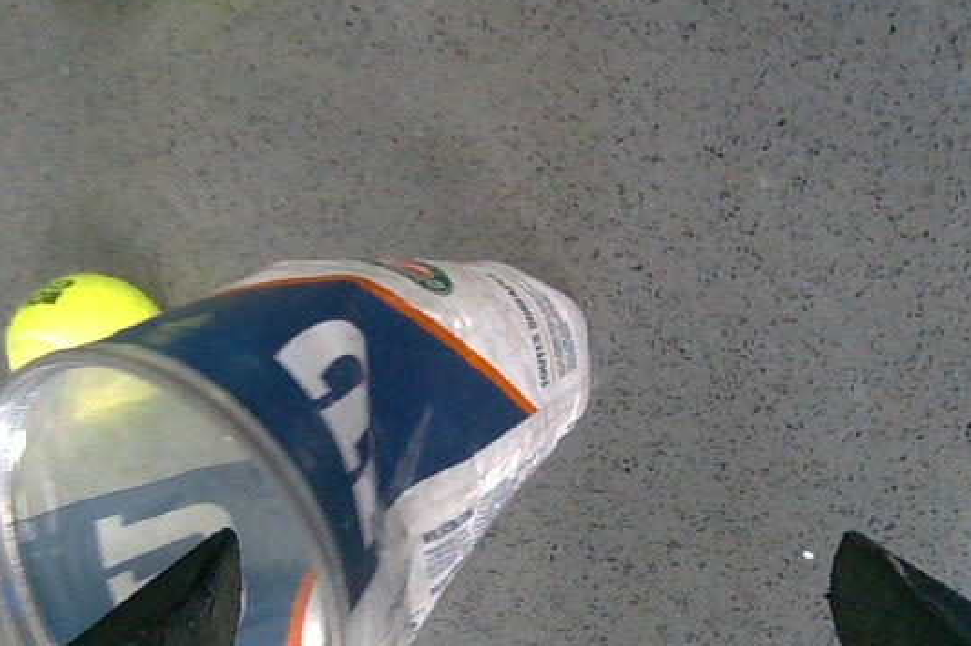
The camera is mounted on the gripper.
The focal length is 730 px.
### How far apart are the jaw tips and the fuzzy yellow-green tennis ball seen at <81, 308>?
about 28.0 cm

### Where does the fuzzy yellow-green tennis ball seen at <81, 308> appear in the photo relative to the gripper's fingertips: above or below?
above

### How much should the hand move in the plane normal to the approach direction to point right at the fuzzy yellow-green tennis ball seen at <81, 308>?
left 17.3 cm, down 4.9 cm

